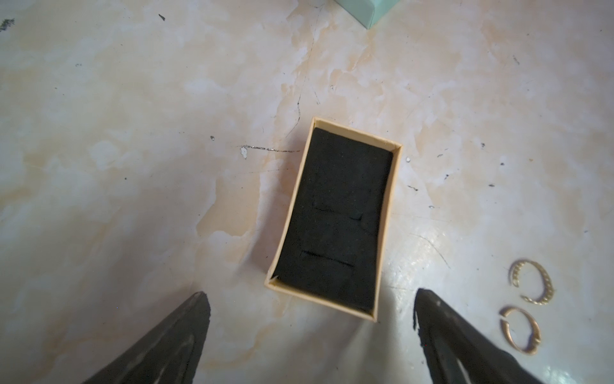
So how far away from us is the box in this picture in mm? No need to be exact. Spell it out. Ninety-eight millimetres.
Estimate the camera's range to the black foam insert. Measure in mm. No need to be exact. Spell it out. One hundred one millimetres.
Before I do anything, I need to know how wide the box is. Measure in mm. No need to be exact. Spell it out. Forty-five millimetres.
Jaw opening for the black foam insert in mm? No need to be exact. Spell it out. Thirty-nine millimetres.
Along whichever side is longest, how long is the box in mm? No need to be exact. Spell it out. Seventy-six millimetres.
